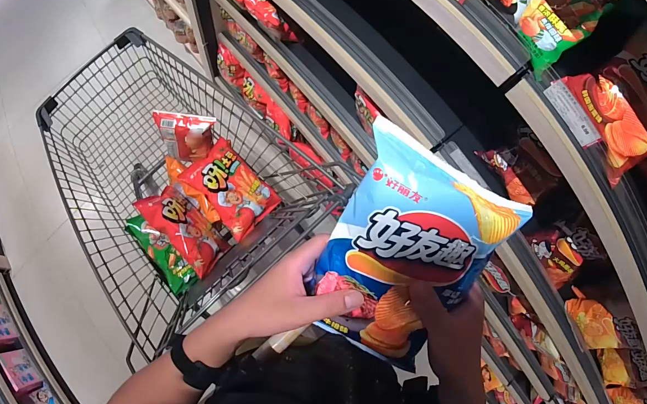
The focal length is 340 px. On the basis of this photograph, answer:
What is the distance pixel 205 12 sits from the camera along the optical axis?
1051 mm

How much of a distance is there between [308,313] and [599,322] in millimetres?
616

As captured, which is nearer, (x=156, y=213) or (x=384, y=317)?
(x=384, y=317)

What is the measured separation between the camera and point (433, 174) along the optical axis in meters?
0.29

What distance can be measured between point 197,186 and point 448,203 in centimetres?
66.9

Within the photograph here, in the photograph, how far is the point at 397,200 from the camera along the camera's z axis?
11.08 inches

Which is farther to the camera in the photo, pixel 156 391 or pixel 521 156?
pixel 521 156

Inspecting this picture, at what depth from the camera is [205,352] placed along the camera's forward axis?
30.7 cm

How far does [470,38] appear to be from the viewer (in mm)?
381

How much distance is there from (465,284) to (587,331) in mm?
522

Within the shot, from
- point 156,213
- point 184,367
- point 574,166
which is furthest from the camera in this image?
point 156,213

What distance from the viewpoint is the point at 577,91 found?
342 millimetres

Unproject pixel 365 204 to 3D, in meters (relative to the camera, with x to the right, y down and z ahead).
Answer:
(0.037, 0.002, 0.297)

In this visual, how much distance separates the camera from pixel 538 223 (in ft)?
1.93

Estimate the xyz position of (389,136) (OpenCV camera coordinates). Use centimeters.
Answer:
(5.7, -5.7, 29.0)

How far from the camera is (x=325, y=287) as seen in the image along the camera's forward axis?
324 millimetres

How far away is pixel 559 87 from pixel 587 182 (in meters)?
0.13

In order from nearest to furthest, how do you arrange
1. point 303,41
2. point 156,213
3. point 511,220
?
point 511,220
point 156,213
point 303,41

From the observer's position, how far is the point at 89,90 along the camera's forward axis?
753 millimetres

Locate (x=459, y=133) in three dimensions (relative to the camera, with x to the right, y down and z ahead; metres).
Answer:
(0.275, -0.141, 0.645)

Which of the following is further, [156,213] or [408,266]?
[156,213]

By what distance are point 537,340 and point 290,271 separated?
729mm

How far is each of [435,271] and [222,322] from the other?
0.21 m
